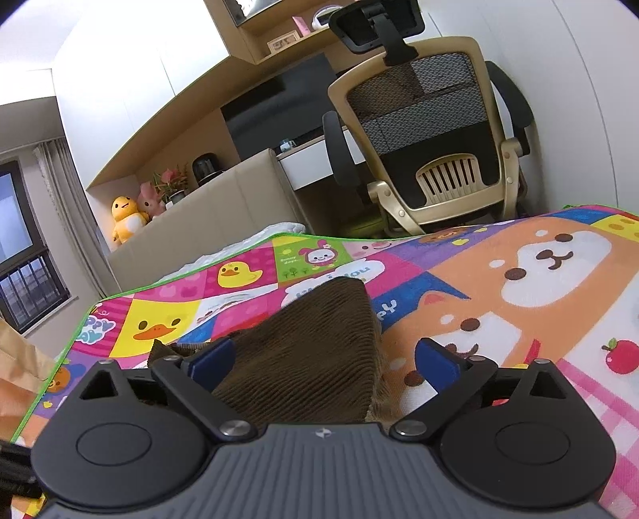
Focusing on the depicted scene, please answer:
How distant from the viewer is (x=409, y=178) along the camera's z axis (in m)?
0.826

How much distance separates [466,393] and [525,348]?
13.6 centimetres

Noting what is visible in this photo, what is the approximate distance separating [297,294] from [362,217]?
1113mm

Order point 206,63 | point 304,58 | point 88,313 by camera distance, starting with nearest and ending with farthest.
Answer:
1. point 88,313
2. point 206,63
3. point 304,58

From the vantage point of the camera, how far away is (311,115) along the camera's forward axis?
142.0cm

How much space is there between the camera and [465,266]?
0.950ft

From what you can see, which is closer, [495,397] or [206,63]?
[495,397]

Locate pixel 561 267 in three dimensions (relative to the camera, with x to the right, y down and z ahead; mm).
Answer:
(213, -5, 207)

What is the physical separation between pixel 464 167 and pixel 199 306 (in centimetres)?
79.2

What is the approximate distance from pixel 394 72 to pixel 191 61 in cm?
108.4

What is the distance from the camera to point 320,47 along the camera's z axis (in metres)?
1.311

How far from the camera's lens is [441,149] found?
0.763 metres

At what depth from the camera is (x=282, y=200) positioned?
1.248 metres

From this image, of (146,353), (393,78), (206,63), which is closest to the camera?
(146,353)

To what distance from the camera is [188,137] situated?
1689mm

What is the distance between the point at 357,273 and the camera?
39.5cm

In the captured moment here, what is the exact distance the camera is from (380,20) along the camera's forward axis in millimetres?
536

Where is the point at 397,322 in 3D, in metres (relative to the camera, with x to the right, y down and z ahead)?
(0.065, 0.044, 0.258)

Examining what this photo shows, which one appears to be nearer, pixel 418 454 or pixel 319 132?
pixel 418 454

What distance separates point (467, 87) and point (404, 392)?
0.811 meters

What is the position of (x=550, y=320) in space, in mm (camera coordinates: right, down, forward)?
(162, 34, 168)

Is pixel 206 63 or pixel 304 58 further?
pixel 304 58

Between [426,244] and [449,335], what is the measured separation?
21.4 cm
